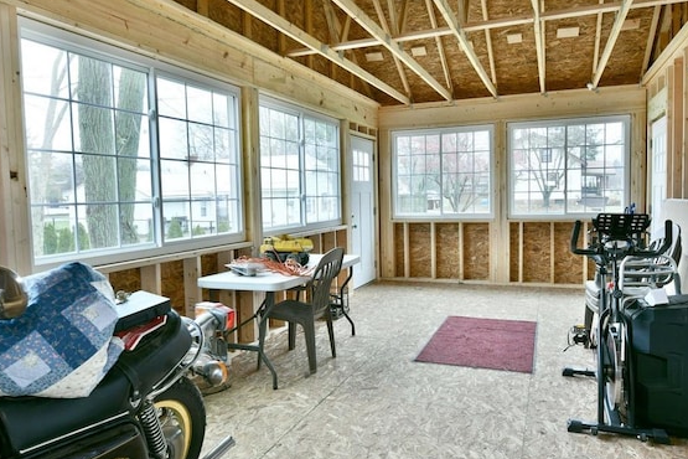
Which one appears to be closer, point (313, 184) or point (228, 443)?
point (228, 443)

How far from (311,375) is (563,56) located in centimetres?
532

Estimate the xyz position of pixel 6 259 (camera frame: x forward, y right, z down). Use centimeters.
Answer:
(255, -175, 16)

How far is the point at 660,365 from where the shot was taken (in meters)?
2.61

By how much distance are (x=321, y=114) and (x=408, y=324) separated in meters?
2.70

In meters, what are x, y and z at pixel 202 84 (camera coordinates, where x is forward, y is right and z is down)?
(3.95, -1.15, -1.18)

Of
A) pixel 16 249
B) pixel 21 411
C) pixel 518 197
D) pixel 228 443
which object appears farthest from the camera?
pixel 518 197

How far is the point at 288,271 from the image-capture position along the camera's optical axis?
151 inches

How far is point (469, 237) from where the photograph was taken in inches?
286

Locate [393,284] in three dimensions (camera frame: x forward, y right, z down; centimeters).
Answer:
(733, 76, 84)

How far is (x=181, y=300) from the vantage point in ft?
12.6

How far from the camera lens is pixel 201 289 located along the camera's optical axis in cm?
396

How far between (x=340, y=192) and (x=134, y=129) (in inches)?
131

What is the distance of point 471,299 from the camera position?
20.2 ft

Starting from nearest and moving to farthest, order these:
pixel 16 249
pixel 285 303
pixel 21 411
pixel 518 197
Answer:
pixel 21 411
pixel 16 249
pixel 285 303
pixel 518 197

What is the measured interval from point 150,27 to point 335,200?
131 inches

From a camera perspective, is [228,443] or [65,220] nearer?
[228,443]

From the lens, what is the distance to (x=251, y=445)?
2.66m

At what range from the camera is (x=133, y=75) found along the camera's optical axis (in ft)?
11.1

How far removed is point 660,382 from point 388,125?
5631 mm

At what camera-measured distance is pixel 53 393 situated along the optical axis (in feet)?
4.85

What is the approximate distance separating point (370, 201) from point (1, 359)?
617cm

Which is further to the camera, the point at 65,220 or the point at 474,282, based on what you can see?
the point at 474,282
